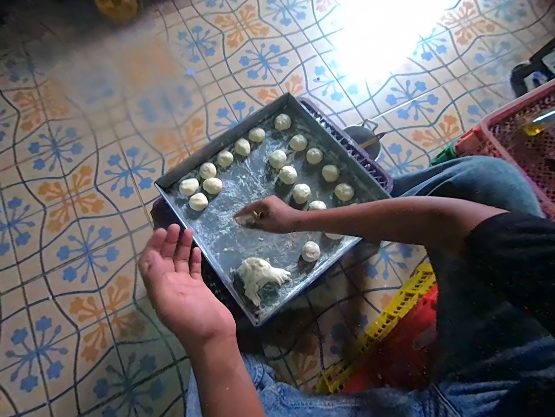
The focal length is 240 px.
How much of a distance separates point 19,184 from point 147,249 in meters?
1.101

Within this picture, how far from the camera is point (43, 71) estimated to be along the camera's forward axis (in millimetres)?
1122

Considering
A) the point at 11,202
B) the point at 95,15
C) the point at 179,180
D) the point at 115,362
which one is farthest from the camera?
the point at 95,15

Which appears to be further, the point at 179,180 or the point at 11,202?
the point at 11,202

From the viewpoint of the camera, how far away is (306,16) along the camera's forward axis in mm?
1191

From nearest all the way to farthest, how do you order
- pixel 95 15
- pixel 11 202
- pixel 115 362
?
1. pixel 115 362
2. pixel 11 202
3. pixel 95 15

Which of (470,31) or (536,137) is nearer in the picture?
(536,137)

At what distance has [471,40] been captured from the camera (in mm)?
1143

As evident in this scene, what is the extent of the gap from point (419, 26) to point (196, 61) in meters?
1.141

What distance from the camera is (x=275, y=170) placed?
0.678m

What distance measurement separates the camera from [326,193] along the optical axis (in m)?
0.661

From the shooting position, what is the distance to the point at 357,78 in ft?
3.606

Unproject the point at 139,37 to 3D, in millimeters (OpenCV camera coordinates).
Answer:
(-646, -799, 1111)

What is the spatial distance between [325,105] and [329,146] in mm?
475

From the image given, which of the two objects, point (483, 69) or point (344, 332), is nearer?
point (344, 332)

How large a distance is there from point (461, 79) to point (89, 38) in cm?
177.1

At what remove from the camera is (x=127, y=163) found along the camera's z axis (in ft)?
3.237

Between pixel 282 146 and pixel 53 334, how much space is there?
99.6cm

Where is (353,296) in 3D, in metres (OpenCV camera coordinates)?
(0.281, 0.325, 0.874)

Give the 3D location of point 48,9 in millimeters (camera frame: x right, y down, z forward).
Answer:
(-1056, -918, 1096)

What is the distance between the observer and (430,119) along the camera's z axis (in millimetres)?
1041

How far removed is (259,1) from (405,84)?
0.867 m

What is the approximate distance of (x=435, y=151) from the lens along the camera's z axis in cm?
100.0
